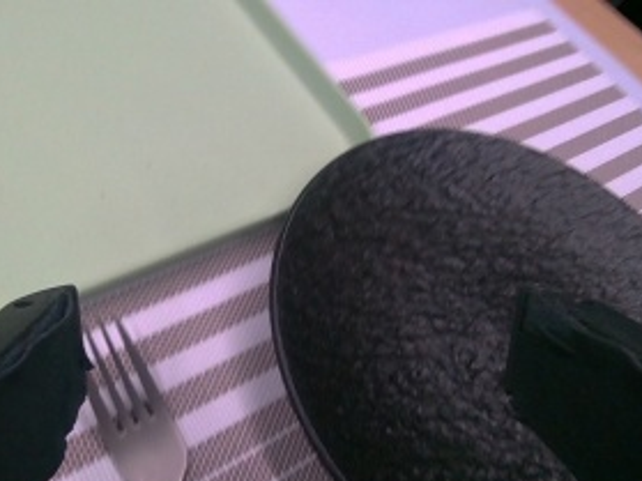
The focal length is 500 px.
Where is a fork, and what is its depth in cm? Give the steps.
Position in the image: (139, 431)
Endpoints: (112, 458), (176, 425)
Apparent size = sqrt((176 - 112)^2 + (458 - 425)^2) = 72 px
Actual size ≈ 2.4 cm
Depth = focal length * actual size / apparent size = 500 * 2.4 / 72 = 16.7 cm
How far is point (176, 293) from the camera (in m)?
0.21
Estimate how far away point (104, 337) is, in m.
0.19
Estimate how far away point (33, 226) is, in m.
0.21
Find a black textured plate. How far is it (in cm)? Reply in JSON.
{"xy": [445, 217], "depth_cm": 23.7}
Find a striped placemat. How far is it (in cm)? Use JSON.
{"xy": [495, 77], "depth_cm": 31.9}
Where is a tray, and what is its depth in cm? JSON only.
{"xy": [17, 146], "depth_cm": 22.5}
